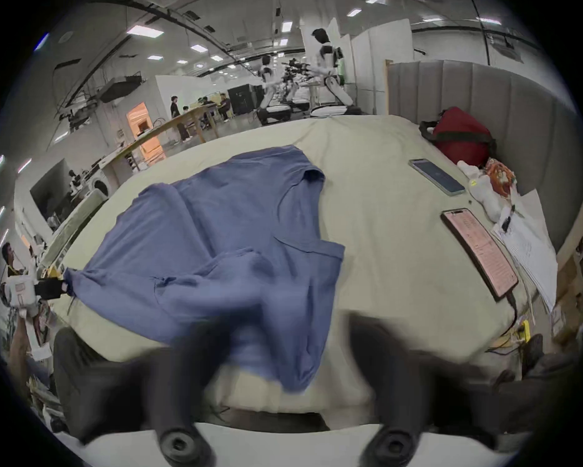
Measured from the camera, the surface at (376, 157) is 37.7 cm away.
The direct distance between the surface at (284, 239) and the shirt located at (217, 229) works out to 11.5 cm.
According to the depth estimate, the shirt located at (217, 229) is 26.3 cm from the camera.
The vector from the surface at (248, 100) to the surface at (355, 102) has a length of 498.8 cm.
